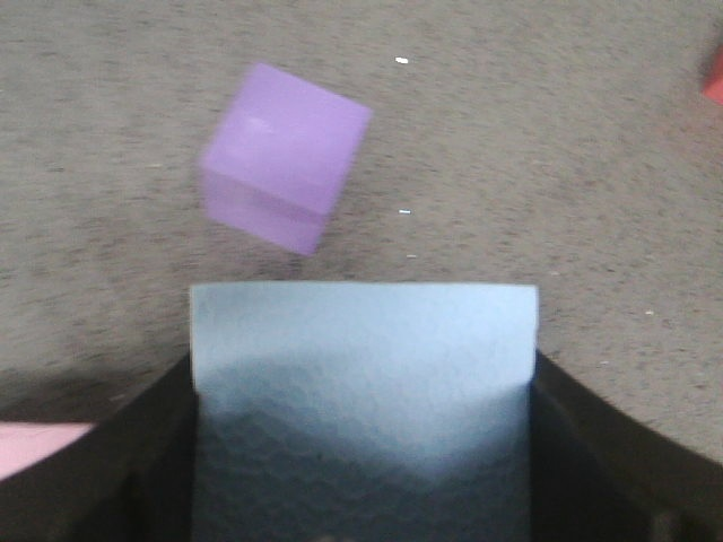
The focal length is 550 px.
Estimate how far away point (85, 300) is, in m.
0.265
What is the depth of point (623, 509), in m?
0.067
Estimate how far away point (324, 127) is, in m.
0.255
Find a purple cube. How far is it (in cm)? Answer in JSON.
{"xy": [277, 158], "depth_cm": 24.4}
